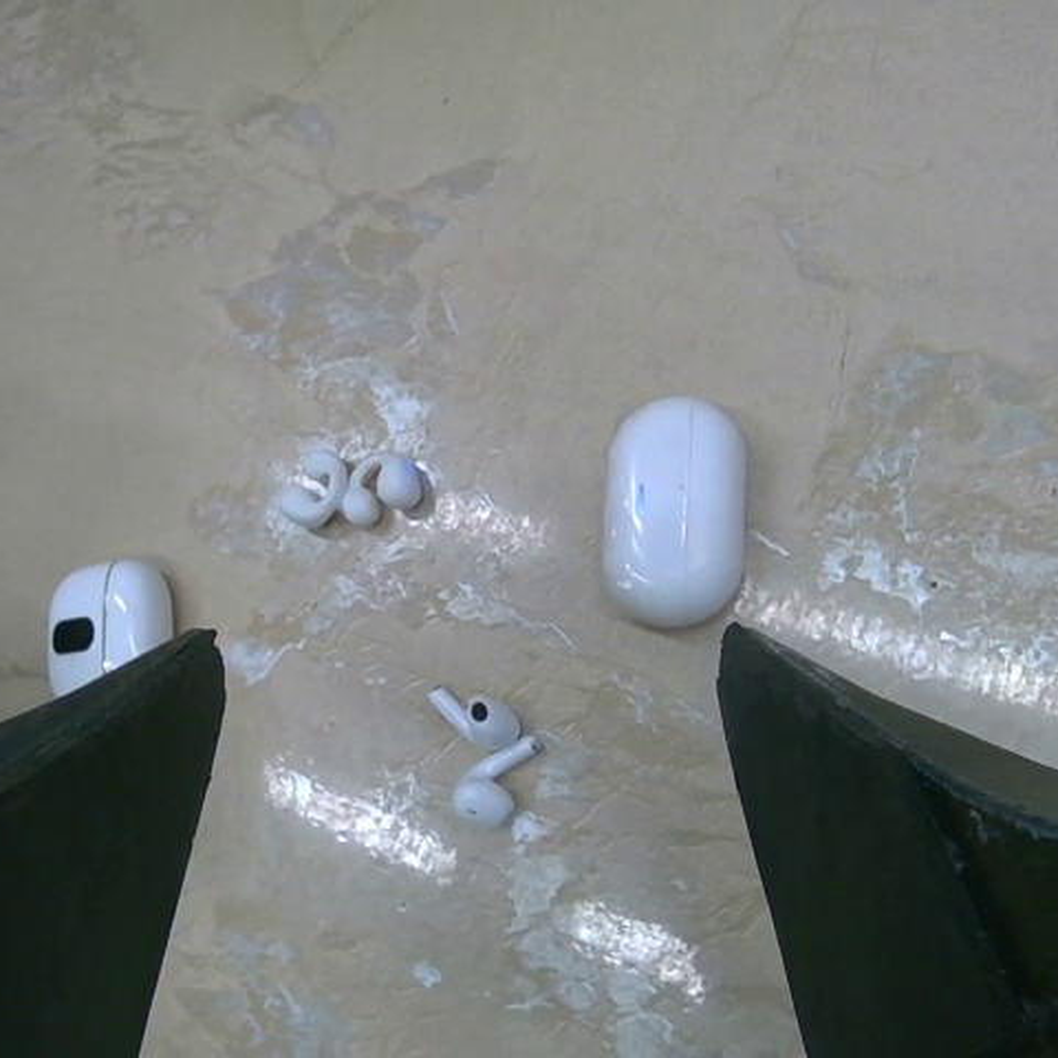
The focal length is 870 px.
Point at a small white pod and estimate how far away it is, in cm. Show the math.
Location: (675, 479)
Edge pixels: (671, 627), (678, 398)
Size in the image = √((678 - 671)² + (627 - 398)²) = 229 px
True size ≈ 6.6 cm
Distance = focal length × true size / size in the image = 870 × 6.6 / 229 = 25.1 cm
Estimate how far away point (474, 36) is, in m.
0.327
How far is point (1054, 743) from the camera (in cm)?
22.3
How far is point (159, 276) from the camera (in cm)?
35.0
